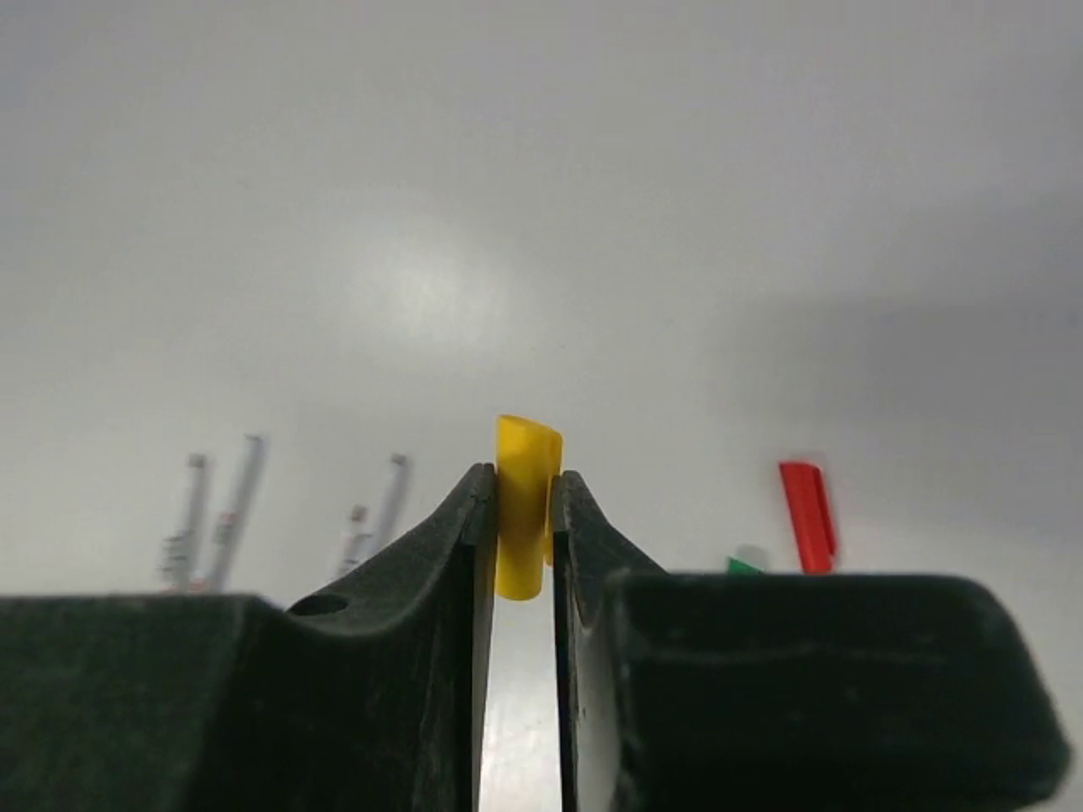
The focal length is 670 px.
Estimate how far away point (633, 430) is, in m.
0.271
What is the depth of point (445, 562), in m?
0.089
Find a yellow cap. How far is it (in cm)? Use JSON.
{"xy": [528, 447], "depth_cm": 14.4}
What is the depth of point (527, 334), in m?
0.292
